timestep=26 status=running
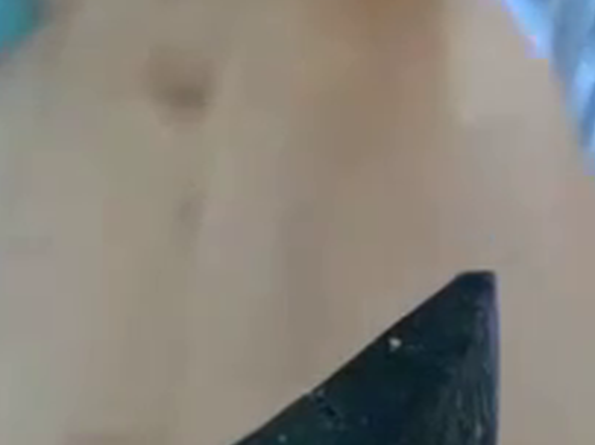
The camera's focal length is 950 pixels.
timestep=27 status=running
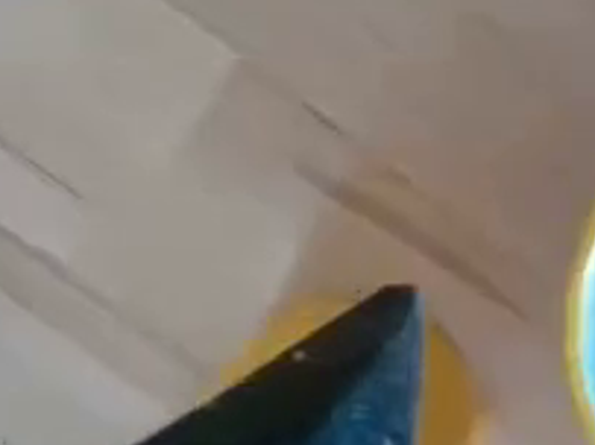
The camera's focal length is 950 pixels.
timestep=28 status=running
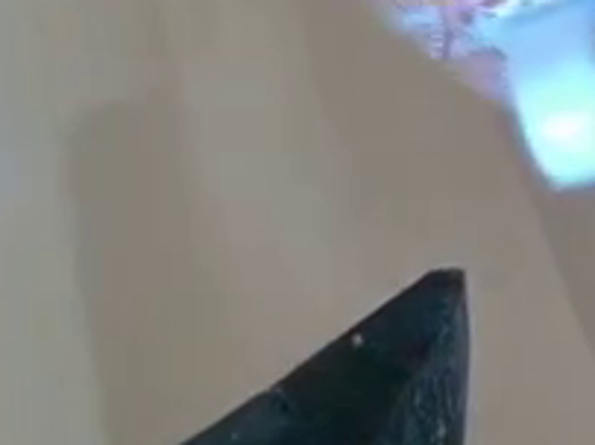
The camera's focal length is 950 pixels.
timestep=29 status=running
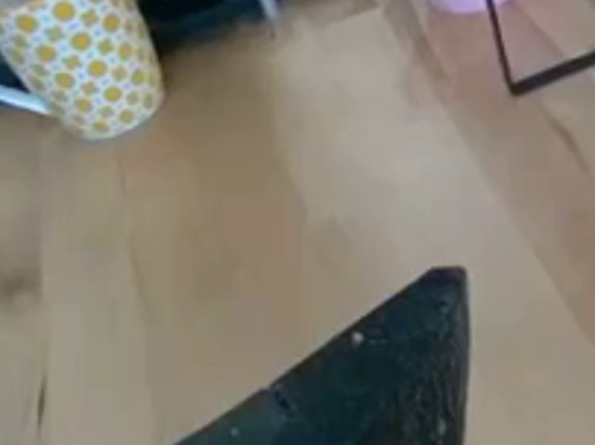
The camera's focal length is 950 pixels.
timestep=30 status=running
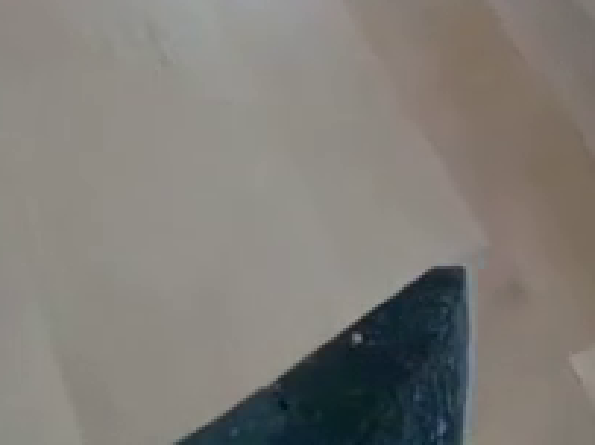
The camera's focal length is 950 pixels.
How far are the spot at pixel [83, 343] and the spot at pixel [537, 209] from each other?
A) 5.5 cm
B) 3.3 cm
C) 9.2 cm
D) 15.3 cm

D

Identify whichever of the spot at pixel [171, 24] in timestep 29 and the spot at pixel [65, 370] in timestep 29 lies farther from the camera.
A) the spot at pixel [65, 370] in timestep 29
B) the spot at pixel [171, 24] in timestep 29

B

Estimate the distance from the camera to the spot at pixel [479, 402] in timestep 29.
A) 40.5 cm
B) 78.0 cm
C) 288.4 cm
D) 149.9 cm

A

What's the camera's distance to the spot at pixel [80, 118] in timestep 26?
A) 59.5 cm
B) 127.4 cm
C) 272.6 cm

A

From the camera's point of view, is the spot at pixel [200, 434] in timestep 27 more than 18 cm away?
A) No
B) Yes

A

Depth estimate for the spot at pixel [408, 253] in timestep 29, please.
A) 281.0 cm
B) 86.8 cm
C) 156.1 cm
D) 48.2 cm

D

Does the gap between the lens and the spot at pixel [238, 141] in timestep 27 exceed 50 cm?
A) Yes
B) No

B

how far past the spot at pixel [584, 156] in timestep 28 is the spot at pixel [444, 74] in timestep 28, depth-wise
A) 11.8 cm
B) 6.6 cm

A

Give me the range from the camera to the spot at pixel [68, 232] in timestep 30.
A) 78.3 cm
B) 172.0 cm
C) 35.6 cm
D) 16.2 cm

C

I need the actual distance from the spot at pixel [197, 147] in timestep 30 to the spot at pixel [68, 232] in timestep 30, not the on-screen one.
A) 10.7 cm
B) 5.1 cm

B

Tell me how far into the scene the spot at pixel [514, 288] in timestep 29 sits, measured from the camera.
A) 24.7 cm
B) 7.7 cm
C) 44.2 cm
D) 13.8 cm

C

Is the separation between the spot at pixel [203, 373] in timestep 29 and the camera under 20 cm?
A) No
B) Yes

A

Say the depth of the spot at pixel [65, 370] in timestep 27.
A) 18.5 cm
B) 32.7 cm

B

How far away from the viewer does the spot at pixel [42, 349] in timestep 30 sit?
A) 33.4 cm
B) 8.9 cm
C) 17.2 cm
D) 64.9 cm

A

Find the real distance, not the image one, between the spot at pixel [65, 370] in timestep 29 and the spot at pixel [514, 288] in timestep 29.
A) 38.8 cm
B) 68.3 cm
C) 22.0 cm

C

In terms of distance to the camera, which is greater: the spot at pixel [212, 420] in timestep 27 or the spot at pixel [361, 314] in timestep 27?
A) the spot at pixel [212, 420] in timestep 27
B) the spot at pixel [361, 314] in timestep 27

B

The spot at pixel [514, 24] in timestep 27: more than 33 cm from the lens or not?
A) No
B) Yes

A

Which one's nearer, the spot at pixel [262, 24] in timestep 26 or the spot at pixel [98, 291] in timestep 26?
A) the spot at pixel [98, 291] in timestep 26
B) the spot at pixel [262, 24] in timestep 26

A

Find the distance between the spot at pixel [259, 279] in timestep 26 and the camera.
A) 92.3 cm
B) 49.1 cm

B

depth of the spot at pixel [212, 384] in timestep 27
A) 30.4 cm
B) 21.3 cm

A

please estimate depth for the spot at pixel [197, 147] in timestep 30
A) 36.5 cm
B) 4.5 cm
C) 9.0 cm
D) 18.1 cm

A

